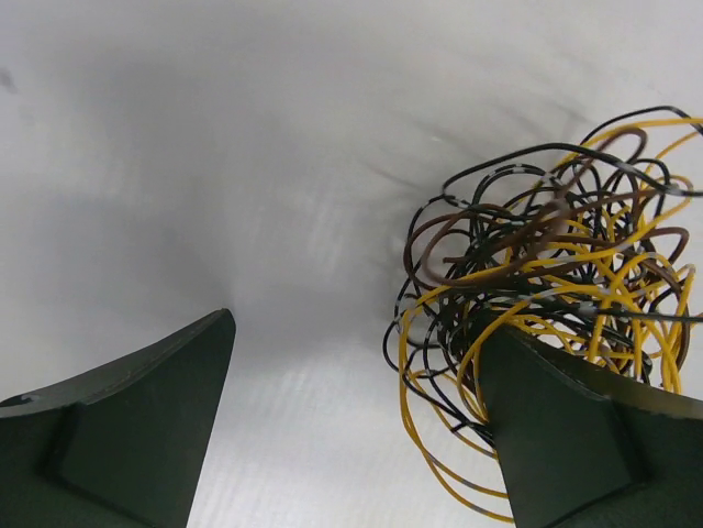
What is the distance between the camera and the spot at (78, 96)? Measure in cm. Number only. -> 12.8
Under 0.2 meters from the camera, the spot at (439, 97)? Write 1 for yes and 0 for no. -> 1
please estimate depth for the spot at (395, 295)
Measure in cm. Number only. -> 16.3
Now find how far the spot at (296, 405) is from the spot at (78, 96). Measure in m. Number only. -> 0.125
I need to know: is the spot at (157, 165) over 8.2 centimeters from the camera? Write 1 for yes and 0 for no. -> 1
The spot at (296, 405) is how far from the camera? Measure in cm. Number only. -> 16.3
